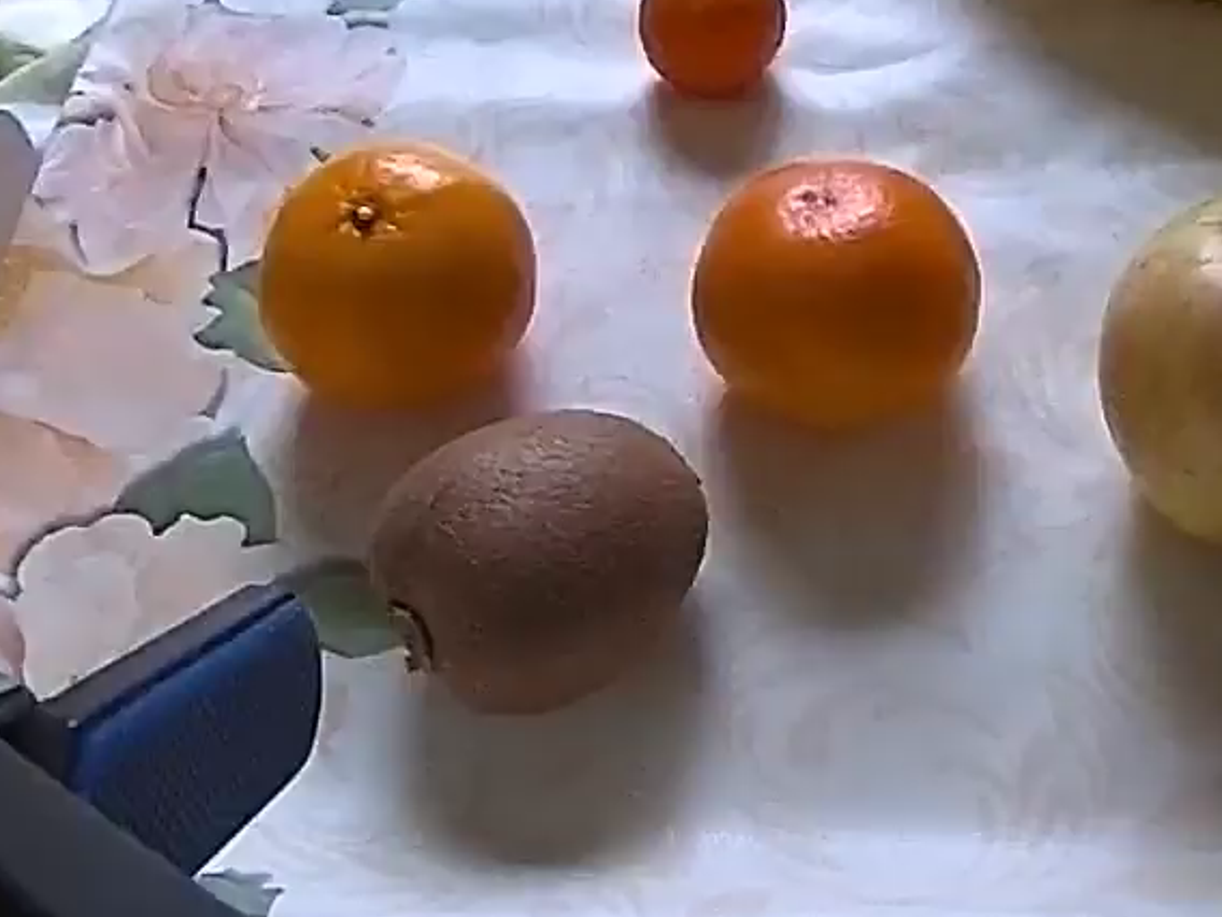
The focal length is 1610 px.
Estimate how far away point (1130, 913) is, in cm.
25.8
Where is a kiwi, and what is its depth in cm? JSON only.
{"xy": [530, 552], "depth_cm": 27.0}
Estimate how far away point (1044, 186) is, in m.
0.374
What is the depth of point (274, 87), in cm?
40.3
